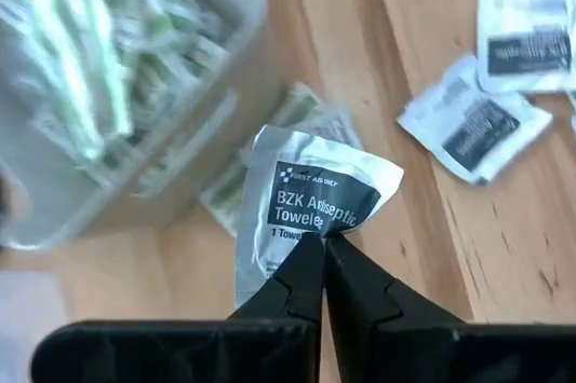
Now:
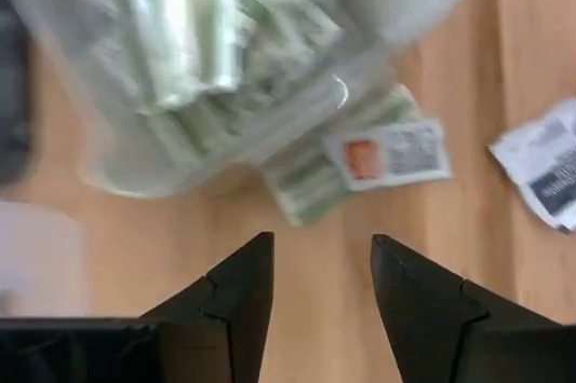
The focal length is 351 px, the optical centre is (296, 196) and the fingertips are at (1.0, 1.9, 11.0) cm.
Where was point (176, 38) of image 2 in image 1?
[81, 102]
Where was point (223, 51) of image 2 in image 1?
[118, 102]
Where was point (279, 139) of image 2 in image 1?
[182, 160]
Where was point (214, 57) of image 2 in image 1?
[113, 109]
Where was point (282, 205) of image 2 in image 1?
[221, 221]
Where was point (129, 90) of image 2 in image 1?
[68, 151]
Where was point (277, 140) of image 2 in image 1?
[180, 161]
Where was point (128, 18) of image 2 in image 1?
[51, 92]
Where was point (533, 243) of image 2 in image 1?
[461, 201]
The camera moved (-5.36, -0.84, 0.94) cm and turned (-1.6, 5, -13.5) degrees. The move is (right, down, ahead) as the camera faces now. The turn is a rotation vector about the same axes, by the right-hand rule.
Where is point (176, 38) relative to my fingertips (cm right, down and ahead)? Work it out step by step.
In image 1: (81, 102)
Lens distortion: small
Without the rotation = (81, 102) rotated by (1.6, -5, 13.5) degrees = (66, 31)
Disparity in x = 66 - 176 = -110 px
Pixels from centre = 66 - 296 = -230 px
Depth = (focal length * move right - pixels from centre * move ahead) / disparity = (351 * (-5.36) - (-230) * 0.94) / (-110) = (-1881.36 - (-216.2)) / (-110) = -1665.16 / (-110) = 15.1 cm
Right of the camera = (x - centre x) * depth / focal length = (176 - 296) * 15.1 / 351 = -5.2 cm
Down from the camera = (y - centre y) * depth / focal length = (38 - 196) * 15.1 / 351 = -6.8 cm
From the fingertips = (right, down, depth) - fingertips = (-5.2, -6.8, 15.1) - (1.0, 1.9, 11.0) = (-6.2, -8.7, 4.1) cm
Between the fingers? no
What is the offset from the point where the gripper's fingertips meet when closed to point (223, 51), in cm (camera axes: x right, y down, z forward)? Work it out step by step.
In image 1: (118, 102)
Lens distortion: small
Without the rotation = (118, 102) rotated by (1.6, -5, 13.5) degrees = (106, 42)
Disparity in x = 106 - 223 = -117 px
Pixels from centre = 106 - 296 = -190 px
Depth = (focal length * move right - pixels from centre * move ahead) / disparity = (351 * (-5.36) - (-190) * 0.94) / (-117) = (-1881.36 - (-178.6)) / (-117) = -1702.76 / (-117) = 14.6 cm
Right of the camera = (x - centre x) * depth / focal length = (223 - 296) * 14.6 / 351 = -3.0 cm
Down from the camera = (y - centre y) * depth / focal length = (51 - 196) * 14.6 / 351 = -6.0 cm
From the fingertips = (right, down, depth) - fingertips = (-3.0, -6.0, 14.6) - (1.0, 1.9, 11.0) = (-4.0, -7.9, 3.6) cm
Between the fingers? no
